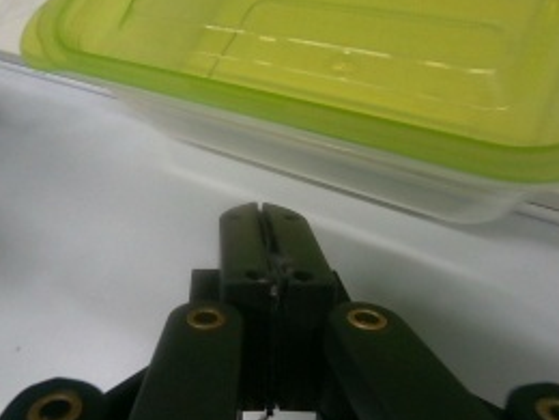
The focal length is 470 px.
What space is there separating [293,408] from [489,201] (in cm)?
9.7

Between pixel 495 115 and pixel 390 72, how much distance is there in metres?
0.036

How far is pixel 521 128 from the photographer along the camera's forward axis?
142mm

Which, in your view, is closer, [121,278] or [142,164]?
[121,278]

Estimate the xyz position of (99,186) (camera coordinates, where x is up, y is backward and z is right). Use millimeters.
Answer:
(10, -182, -73)

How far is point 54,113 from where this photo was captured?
0.679 ft

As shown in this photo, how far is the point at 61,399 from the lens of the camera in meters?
0.056

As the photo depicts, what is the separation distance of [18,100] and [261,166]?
0.445 feet

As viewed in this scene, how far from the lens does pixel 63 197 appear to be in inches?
7.23

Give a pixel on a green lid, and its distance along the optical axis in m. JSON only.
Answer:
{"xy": [360, 63], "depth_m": 0.168}

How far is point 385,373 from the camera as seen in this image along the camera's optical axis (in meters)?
0.062

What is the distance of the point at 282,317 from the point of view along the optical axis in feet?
0.256

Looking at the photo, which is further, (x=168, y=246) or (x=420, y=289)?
(x=168, y=246)

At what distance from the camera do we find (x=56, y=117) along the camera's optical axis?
0.205 meters

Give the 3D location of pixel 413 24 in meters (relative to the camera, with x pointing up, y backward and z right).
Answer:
(0.063, -0.170, 0.045)

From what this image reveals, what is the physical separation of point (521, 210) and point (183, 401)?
125 mm

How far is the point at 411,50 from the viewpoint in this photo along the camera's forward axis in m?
0.165

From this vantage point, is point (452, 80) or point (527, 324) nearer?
point (527, 324)
